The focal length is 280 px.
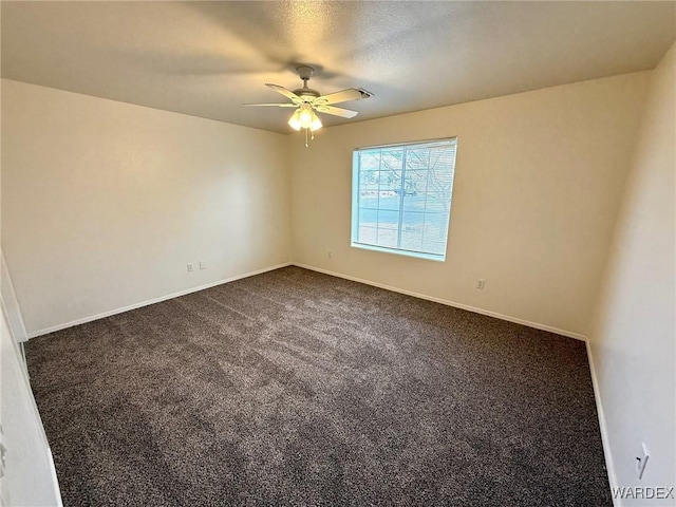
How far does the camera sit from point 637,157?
2072mm

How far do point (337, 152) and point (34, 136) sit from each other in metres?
3.18

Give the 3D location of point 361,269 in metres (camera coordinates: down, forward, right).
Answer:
(0.25, 4.22, 0.36)

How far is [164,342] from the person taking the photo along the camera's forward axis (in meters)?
2.62

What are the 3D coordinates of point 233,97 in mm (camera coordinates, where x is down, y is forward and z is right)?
(-1550, 2756, -1035)

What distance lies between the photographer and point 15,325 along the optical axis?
96.7 inches

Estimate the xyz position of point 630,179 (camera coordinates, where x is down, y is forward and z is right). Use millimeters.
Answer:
(-580, 2156, 2273)

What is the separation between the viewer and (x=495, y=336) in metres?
2.72

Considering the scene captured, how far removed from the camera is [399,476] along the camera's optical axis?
4.64 feet

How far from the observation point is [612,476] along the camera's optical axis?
138 centimetres

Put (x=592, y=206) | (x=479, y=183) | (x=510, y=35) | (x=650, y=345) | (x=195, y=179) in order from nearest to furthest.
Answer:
(x=650, y=345)
(x=510, y=35)
(x=592, y=206)
(x=479, y=183)
(x=195, y=179)

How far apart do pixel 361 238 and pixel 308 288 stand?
43.3 inches

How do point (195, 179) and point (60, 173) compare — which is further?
point (195, 179)

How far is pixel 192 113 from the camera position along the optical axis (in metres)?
3.35

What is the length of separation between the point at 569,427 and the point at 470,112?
9.22 ft

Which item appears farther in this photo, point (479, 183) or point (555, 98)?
point (479, 183)

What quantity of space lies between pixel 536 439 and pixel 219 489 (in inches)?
69.0

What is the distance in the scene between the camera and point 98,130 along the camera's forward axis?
2.80 meters

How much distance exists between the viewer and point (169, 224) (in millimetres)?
3496

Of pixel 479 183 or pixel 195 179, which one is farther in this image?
pixel 195 179

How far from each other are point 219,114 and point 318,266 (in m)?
2.64

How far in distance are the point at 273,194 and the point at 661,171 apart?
4259 mm

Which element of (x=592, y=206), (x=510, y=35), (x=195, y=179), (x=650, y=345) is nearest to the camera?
(x=650, y=345)
